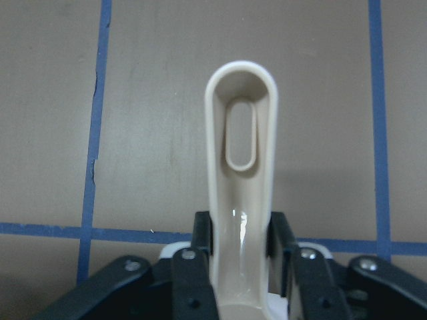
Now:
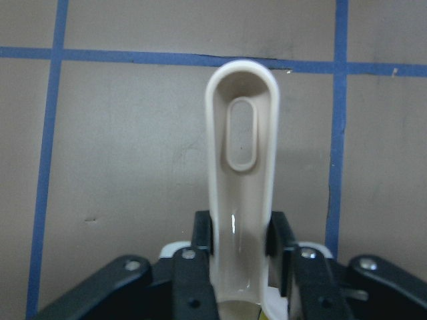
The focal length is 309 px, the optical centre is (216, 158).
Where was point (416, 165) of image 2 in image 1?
[167, 53]
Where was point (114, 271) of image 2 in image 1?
on the gripper
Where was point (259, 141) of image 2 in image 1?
moved
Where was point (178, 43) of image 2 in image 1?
out of view
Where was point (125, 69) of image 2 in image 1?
out of view
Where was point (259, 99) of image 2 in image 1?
moved
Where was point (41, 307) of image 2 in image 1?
out of view
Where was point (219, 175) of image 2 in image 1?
moved
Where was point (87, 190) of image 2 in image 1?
out of view
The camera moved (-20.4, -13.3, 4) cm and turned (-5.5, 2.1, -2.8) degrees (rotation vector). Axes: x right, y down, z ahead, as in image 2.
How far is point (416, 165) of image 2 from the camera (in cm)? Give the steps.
Match in image 1: (167, 53)
Lens distortion: small
With the camera's turn undone = (167, 53) rotated by (5.5, -2.1, 2.8) degrees = (159, 15)
Disparity in x = 159 − 416 = -257 px
Pixels from centre = 159 − 216 = -57 px
Depth = (focal length × move right − pixels from centre × move ahead) / disparity = (309 × (-20.4) − (-57) × 4) / (-257) = (-6303.6 − (-228)) / (-257) = -6075.6 / (-257) = 23.6 cm
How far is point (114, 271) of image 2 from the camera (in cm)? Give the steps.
Match in image 1: it moves with the camera, so can't triangulate
Estimated depth ≈ 9.6 cm
